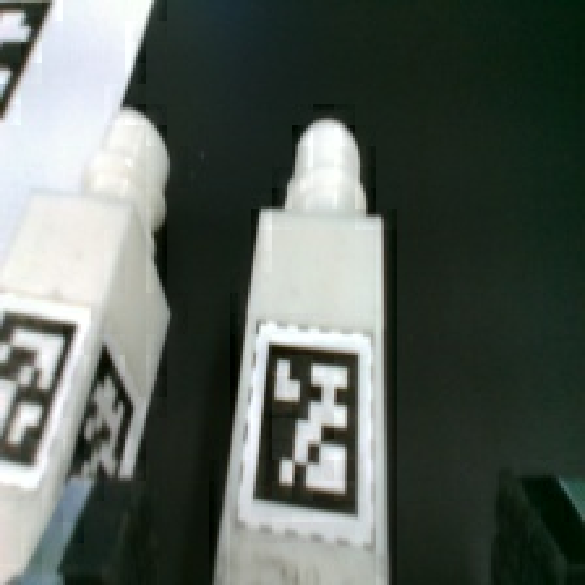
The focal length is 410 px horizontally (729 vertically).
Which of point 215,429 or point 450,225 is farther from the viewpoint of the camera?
point 450,225

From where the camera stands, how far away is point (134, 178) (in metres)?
0.122

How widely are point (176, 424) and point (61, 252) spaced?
0.039 metres

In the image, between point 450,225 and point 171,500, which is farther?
point 450,225

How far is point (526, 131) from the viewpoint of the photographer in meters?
0.149

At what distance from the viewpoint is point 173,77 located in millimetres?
171

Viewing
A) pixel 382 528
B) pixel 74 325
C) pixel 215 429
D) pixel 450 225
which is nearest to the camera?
pixel 382 528

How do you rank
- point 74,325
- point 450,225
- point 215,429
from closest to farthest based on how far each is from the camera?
point 74,325, point 215,429, point 450,225

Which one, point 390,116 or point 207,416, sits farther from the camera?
point 390,116

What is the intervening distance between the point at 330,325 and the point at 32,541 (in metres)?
0.063

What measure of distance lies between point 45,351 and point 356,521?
72 mm

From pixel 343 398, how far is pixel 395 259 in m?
0.059

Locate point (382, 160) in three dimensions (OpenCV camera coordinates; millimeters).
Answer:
(31, -26, 149)

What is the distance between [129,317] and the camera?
0.107 metres

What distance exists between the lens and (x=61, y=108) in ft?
0.553

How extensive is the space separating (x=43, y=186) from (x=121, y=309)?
75 mm

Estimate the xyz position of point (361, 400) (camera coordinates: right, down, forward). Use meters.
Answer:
(0.013, 0.013, 0.081)

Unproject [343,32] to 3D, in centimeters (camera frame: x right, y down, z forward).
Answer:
(2.0, -6.1, 17.4)

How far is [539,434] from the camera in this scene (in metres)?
0.111

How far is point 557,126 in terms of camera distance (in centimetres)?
14.9

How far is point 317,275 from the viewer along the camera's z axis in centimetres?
9.3

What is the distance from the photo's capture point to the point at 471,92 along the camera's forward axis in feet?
0.517

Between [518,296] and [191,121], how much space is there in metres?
0.120
